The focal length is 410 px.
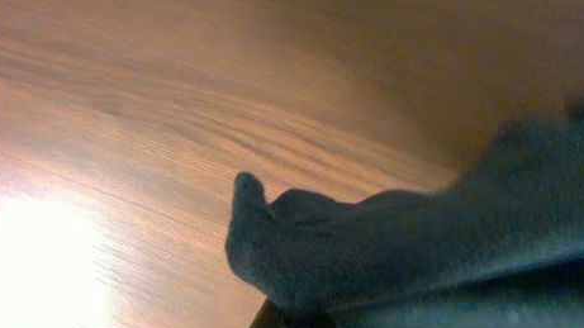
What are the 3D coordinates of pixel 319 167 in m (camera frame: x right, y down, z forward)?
(0.020, 0.003, 0.297)

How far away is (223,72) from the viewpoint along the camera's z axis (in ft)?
1.015

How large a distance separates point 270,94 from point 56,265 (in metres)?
0.229

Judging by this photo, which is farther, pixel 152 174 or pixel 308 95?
pixel 152 174

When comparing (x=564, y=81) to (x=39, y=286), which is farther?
(x=39, y=286)

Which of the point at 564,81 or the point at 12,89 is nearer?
the point at 564,81

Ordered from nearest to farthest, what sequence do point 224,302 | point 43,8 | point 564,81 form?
1. point 564,81
2. point 224,302
3. point 43,8

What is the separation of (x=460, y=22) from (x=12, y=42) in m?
0.356

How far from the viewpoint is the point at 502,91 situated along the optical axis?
0.274 metres

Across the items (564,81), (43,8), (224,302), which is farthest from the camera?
(43,8)

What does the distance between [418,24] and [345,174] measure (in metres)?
0.115

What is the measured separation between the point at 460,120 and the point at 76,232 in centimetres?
30.9

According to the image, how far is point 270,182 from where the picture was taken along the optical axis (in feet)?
0.999

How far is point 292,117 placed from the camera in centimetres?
30.0

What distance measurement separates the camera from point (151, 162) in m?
0.322

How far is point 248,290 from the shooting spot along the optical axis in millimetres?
309

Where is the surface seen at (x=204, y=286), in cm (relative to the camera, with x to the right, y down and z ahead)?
(-6.7, 9.5, 31.6)

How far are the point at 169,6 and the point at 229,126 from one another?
0.105 metres

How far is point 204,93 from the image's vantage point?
1.025 ft

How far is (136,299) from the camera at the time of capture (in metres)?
0.327

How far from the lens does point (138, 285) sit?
32.6cm

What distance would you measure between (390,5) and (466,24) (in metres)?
0.053

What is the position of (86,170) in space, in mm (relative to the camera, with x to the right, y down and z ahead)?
(-166, 5, 332)
